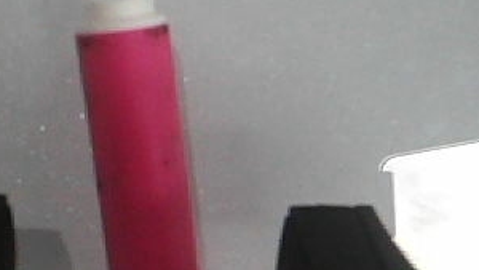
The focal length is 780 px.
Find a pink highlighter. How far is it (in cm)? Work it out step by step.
Pixel: (128, 69)
Edge pixels: (107, 251), (194, 239)
Size in pixels = sqrt((194 - 107)^2 + (251 - 239)^2) = 88 px
Actual size: about 1.5 cm
Distance from the camera = focal length * actual size / size in pixels = 780 * 1.5 / 88 = 13.3 cm
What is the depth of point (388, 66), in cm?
14.0
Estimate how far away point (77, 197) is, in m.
0.14
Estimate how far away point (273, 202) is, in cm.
14.1
